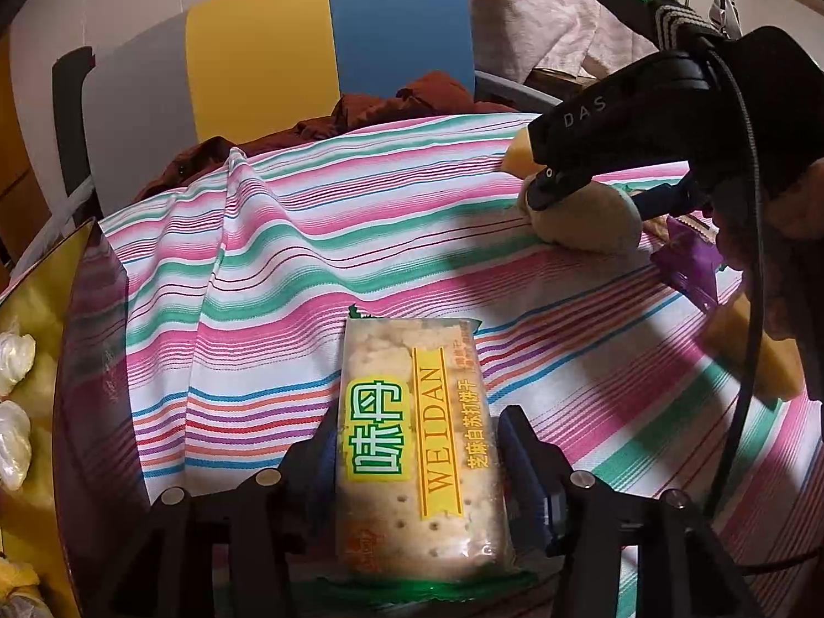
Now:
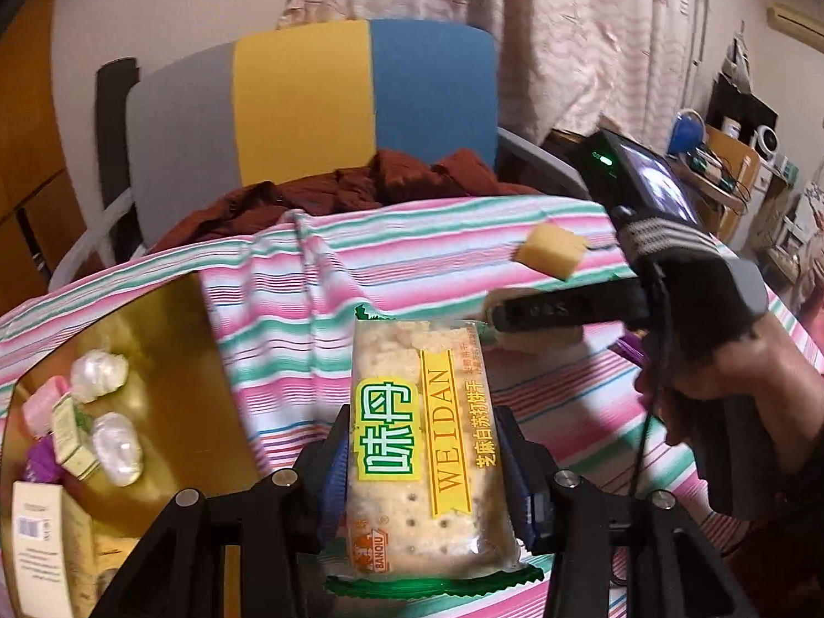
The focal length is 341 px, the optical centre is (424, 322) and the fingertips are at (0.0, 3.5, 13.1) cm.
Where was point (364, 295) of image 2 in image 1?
[298, 221]
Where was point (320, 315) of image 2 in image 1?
[233, 251]
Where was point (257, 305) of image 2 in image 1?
[164, 250]
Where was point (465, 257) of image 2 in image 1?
[433, 169]
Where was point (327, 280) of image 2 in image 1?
[247, 210]
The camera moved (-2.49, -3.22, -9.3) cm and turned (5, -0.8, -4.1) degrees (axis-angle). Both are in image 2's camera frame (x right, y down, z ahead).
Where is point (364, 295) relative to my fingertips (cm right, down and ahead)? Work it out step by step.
Match in image 1: (298, 221)
Lens distortion: too large to triangulate
Estimated depth ≈ 29.5 cm
Right of the camera = (x − centre x) × depth / focal length = (364 − 424) × 29.5 / 341 = -5.2 cm
Down from the camera = (y − centre y) × depth / focal length = (295 − 322) × 29.5 / 341 = -2.3 cm
Offset = (right, down, depth) − fingertips = (-5.2, -2.3, 29.5) − (0.0, 3.5, 13.1) = (-5.2, -5.8, 16.4) cm
Is that point where the fingertips would close? no
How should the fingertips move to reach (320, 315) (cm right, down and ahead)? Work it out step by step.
Match in image 1: (233, 251)
Lens distortion: too large to triangulate
Estimated depth ≈ 28.6 cm
Right of the camera ≈ -9.0 cm
Down from the camera ≈ -0.5 cm
Offset = (right, down, depth) − fingertips = (-9.0, -0.5, 28.6) − (0.0, 3.5, 13.1) = (-9.0, -4.0, 15.5) cm
Is that point where the fingertips would close? no
